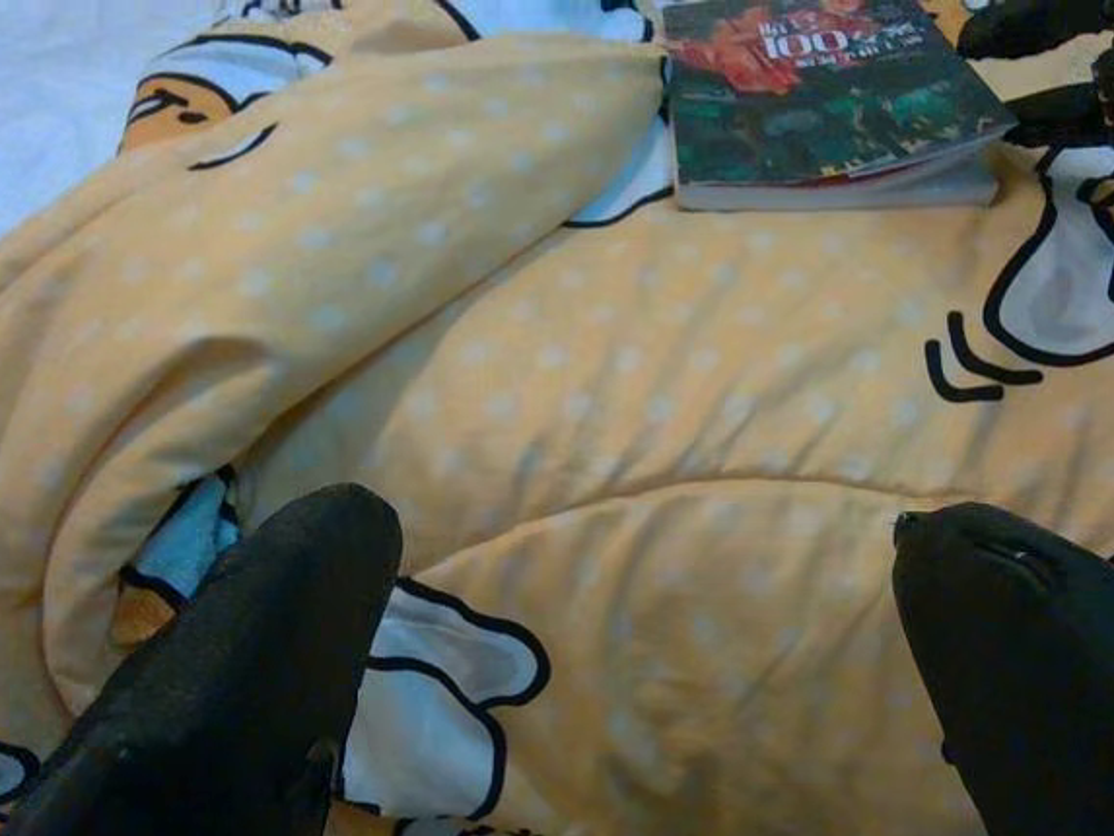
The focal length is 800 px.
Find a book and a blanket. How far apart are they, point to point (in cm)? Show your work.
Book: at (809, 105), depth ≈ 39.7 cm
Blanket: at (385, 253), depth ≈ 29.6 cm
Offset in the image plane ≈ 21.3 cm
Depth offset = 39.7 − 29.6 = 10.1 cm
Distance = √(offset in the image plane² + depth offset²) = √(21.3² + 10.1²) = 23.6 cm
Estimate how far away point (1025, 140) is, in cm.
34.3
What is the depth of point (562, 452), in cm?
29.5
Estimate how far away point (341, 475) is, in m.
0.30
